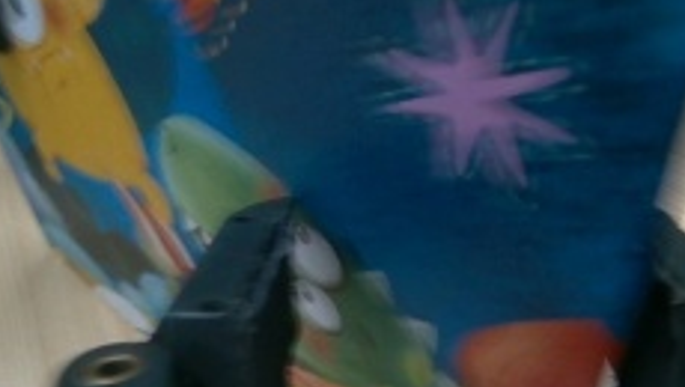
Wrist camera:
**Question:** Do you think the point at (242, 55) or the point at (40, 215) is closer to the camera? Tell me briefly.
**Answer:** Going with the point at (242, 55).

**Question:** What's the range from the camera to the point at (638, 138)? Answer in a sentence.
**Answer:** The camera is 0.064 metres from the point at (638, 138).

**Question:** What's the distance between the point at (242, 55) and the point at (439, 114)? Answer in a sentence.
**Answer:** My estimate is 0.039 metres.

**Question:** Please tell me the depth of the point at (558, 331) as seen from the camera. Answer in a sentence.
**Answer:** The depth is 0.082 metres.

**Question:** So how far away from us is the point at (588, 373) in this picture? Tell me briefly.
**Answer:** 0.070 metres from the camera.

